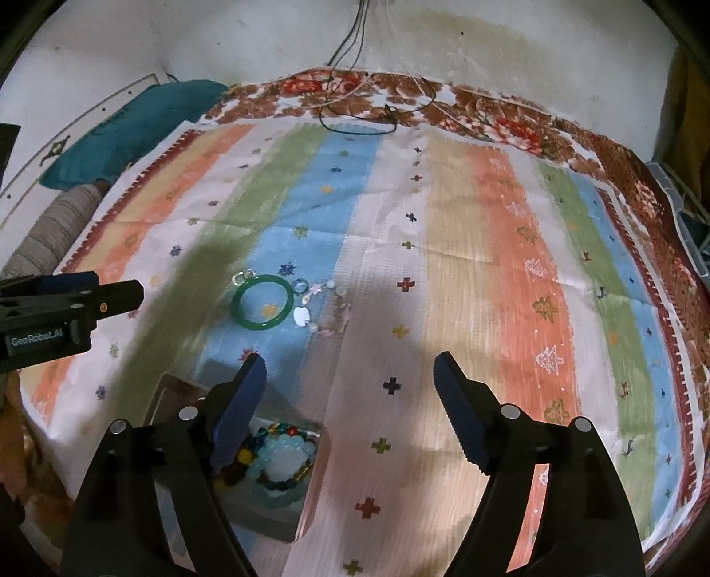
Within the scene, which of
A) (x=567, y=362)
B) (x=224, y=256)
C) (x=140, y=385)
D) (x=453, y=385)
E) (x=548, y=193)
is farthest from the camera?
(x=548, y=193)

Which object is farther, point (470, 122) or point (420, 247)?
point (470, 122)

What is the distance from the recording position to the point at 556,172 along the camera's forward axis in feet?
1.619

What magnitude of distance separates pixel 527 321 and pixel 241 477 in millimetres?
343

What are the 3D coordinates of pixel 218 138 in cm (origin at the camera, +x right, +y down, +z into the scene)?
(-35.5, -39.6, 57.0)

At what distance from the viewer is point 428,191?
1.333ft

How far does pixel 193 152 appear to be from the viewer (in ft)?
1.774

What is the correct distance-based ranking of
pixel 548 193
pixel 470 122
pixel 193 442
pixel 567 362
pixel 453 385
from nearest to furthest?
pixel 193 442
pixel 453 385
pixel 567 362
pixel 548 193
pixel 470 122

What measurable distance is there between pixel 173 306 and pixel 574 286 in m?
0.546

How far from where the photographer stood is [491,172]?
18.27 inches

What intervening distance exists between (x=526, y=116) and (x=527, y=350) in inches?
30.24

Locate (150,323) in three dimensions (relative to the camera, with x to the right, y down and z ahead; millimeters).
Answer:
(-250, 41, 266)

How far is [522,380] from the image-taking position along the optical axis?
0.236m

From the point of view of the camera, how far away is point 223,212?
1.271 ft

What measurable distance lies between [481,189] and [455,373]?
431 millimetres

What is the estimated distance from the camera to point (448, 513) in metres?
0.162

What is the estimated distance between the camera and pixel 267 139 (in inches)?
21.10

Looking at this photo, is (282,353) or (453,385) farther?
(282,353)

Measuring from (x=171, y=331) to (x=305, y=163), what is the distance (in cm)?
36.9

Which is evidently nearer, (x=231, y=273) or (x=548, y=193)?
(x=231, y=273)

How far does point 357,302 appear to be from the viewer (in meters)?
0.290

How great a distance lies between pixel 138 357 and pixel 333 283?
252 mm

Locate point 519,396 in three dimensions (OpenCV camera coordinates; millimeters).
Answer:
(168, 108, 226)
